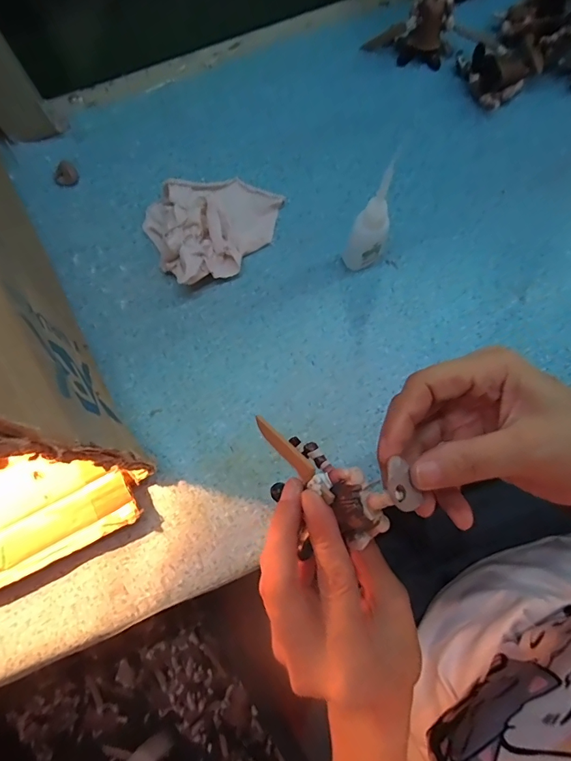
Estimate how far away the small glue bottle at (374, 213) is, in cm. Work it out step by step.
Opposite edges: (397, 152), (353, 271)
Real size: about 9.1 cm
Size in the image = sqrt((397 - 353)^2 + (271 - 152)^2) = 127 px
Focal length: about 420 px
Distance = focal length * real size / size in the image = 420 * 9.1 / 127 = 30.1 cm
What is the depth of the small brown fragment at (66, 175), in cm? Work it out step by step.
Opposite edges: (66, 160), (66, 187)
Real size: about 2.3 cm
Size in the image = 187 - 160 = 27 px
Distance = focal length * real size / size in the image = 420 * 2.3 / 27 = 35.8 cm
